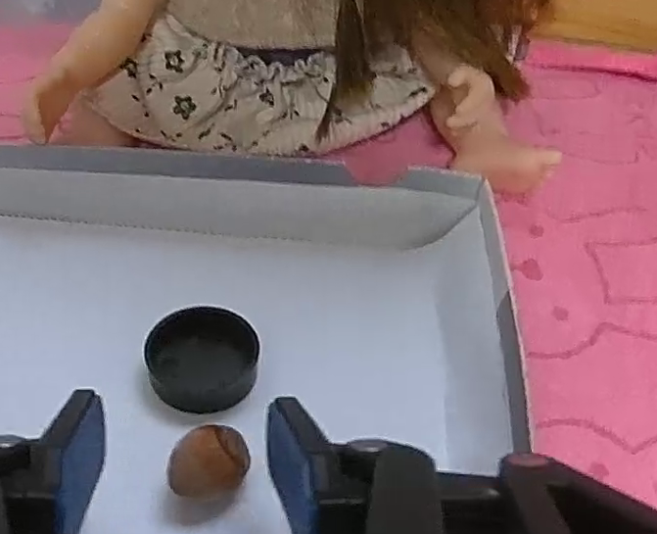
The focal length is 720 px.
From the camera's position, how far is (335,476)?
10.1 centimetres

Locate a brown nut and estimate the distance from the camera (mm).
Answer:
(210, 461), 181 mm

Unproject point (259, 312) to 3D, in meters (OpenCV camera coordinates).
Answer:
(-0.022, 0.014, 0.234)

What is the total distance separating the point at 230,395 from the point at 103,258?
0.08 metres

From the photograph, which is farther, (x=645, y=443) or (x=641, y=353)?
(x=641, y=353)

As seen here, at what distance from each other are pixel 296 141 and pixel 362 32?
0.167 feet

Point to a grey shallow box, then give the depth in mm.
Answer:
[511, 297], 205 mm

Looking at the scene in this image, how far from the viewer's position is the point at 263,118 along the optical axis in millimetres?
308

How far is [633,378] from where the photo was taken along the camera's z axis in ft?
0.75

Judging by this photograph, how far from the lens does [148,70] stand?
0.30 metres

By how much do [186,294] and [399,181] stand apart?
81 mm

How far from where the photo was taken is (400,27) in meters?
0.27

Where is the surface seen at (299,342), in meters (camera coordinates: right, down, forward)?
(-0.009, 0.023, 0.227)

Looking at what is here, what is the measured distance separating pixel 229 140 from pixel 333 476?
221 mm

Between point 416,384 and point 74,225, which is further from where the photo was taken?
point 74,225

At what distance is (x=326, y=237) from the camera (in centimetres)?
25.5

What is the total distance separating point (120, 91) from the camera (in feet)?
0.94

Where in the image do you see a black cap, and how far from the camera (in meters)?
(205, 356), 0.213 meters

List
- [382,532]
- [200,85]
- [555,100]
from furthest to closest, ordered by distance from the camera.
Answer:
1. [555,100]
2. [200,85]
3. [382,532]

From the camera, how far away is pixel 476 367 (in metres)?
0.21
